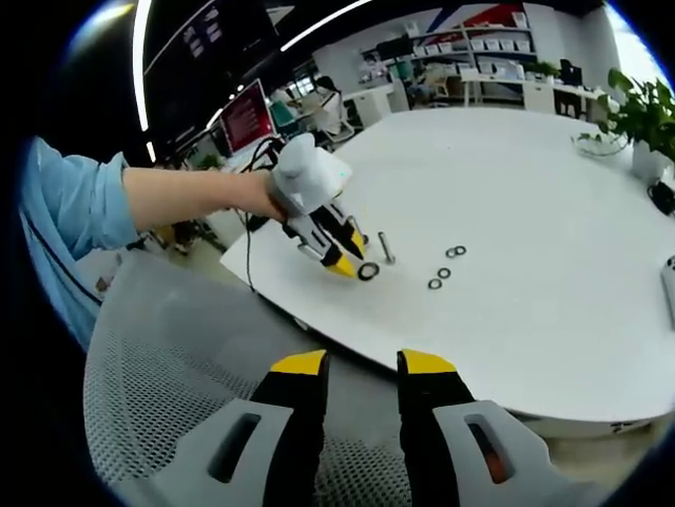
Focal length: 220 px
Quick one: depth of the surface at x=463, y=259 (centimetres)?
I'd say 29.9 cm.
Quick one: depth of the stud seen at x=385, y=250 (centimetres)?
I'd say 33.5 cm.
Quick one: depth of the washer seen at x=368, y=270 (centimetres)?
I'd say 35.3 cm.
